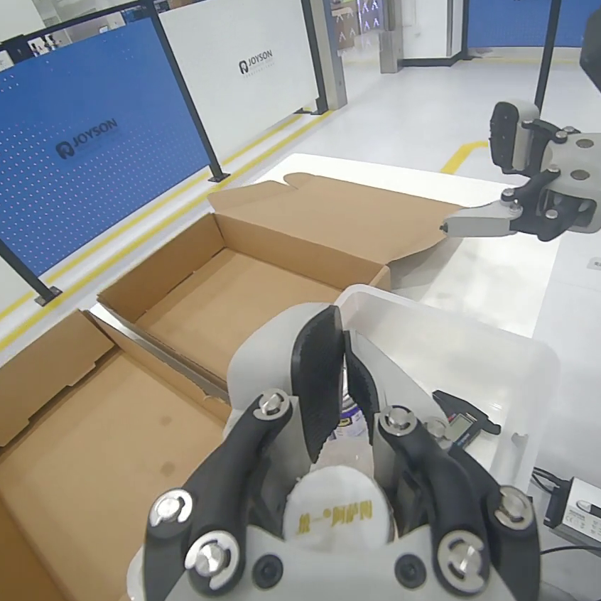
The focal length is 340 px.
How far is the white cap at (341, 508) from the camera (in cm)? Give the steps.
Real size ≈ 2.8 cm
Edges: (285, 508), (389, 508)
Apparent size = 389 - 285 = 104 px
Depth = focal length × real size / apparent size = 340 × 2.8 / 104 = 9.2 cm
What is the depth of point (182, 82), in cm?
216.6
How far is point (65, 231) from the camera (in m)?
1.960
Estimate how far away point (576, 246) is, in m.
1.521
